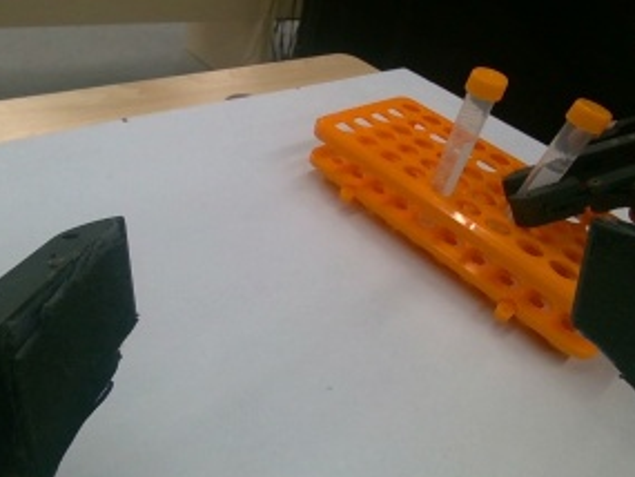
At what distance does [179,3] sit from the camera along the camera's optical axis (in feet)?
5.248

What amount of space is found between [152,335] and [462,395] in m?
0.168

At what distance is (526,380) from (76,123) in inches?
15.79

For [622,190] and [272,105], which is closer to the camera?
[622,190]

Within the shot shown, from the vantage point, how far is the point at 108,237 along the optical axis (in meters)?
0.083

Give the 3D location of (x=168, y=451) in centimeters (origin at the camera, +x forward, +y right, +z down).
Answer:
(20.6, -6.4, 9.1)

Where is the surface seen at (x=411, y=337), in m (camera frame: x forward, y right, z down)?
(0.289, 0.055, 0.058)

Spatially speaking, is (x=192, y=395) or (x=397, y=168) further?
(x=397, y=168)

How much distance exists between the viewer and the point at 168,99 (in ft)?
1.598

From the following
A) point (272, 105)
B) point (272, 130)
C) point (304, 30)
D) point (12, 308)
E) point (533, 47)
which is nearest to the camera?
point (12, 308)

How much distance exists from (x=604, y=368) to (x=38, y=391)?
32.9 centimetres

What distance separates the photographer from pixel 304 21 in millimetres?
1486

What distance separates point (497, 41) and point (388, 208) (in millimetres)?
1009

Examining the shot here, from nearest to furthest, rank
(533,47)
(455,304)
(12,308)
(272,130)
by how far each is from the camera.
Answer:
(12,308)
(455,304)
(272,130)
(533,47)

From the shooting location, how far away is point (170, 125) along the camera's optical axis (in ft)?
1.339

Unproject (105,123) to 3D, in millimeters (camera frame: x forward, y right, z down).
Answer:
(388, -174, -94)

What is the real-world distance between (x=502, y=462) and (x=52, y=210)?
0.965 ft

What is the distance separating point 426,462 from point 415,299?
0.350ft

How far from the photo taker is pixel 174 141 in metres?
0.392

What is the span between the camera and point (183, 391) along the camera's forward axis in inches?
9.02

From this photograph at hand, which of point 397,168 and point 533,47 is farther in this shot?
point 533,47

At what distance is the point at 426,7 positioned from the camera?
128.7 centimetres

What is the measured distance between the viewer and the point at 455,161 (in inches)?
11.95
